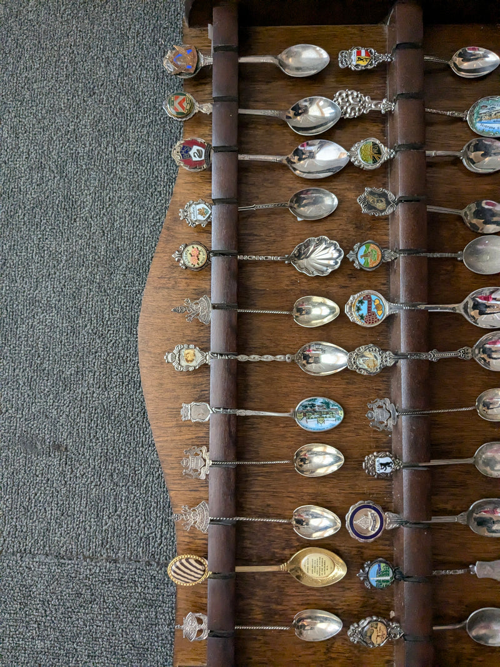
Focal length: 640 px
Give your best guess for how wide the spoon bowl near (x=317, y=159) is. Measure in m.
0.025 m
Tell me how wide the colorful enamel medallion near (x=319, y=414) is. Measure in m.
0.022 m
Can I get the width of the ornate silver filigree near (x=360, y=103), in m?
0.016 m
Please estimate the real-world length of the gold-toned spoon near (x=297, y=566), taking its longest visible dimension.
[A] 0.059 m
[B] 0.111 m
[B] 0.111 m
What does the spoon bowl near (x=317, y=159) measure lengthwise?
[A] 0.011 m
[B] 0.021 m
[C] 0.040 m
[C] 0.040 m
